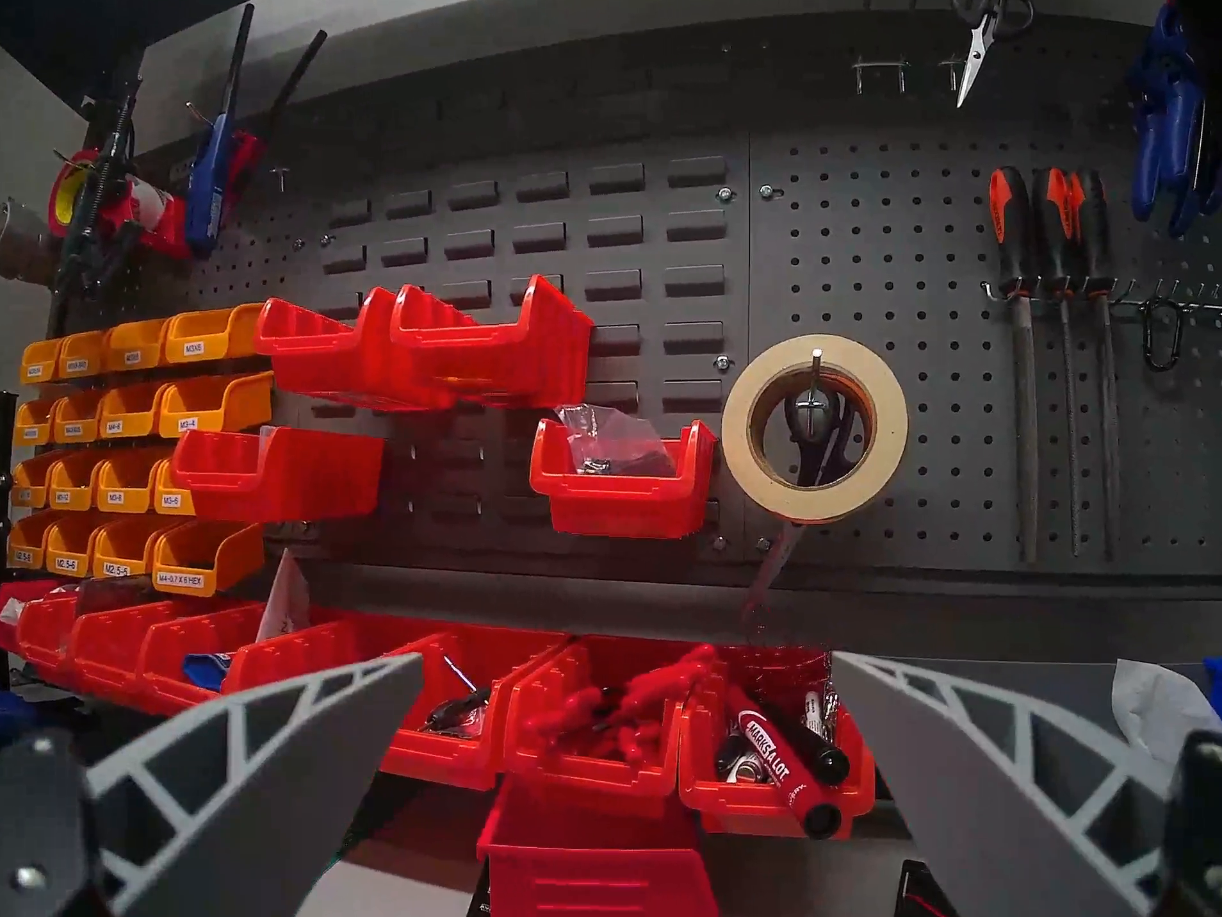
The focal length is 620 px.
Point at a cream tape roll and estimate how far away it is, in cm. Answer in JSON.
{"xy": [741, 433], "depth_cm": 40.4}
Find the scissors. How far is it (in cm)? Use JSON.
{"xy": [815, 416], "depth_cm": 45.0}
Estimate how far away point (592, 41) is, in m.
0.567
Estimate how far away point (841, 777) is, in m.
0.308
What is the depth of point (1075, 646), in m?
0.454
